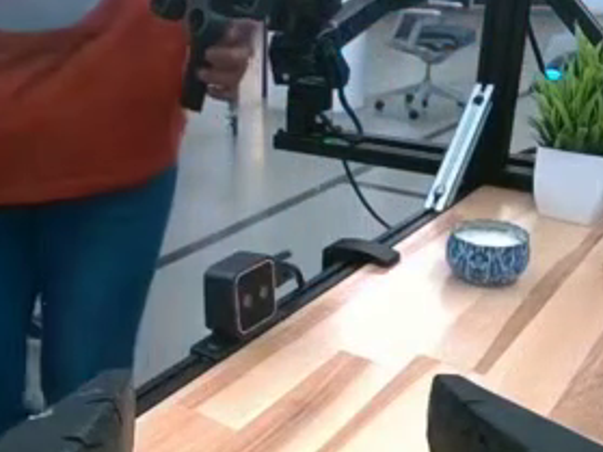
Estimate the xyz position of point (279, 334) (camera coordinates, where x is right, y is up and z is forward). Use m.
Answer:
(-0.016, -0.076, 0.491)

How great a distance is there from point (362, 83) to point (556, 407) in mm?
3992

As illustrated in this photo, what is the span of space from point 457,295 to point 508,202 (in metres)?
0.240

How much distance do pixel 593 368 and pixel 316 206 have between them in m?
2.970

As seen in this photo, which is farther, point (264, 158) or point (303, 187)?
point (264, 158)

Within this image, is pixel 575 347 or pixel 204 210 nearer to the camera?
pixel 575 347

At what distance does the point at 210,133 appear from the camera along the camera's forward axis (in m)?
4.728

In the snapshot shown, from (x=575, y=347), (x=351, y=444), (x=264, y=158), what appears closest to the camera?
(x=351, y=444)

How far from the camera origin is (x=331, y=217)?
129.41 inches

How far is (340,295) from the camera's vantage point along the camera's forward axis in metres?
0.553

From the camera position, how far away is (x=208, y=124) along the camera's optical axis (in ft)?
16.148

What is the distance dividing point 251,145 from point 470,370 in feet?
13.294

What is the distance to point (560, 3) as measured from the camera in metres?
0.738

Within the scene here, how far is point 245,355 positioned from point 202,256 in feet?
7.892

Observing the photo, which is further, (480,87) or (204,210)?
(204,210)

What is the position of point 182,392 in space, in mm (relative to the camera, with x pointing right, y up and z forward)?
(-74, -102, 420)

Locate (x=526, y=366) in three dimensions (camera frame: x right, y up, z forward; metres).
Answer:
(0.142, -0.091, 0.461)

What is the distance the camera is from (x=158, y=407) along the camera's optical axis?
0.405 metres

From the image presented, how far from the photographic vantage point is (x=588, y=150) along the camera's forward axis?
687 millimetres

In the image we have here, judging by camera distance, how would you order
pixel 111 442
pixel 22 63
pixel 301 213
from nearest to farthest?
pixel 111 442
pixel 22 63
pixel 301 213

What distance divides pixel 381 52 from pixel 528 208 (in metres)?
3.915

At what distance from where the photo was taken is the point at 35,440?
74 mm

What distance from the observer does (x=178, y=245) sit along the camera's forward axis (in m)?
2.933
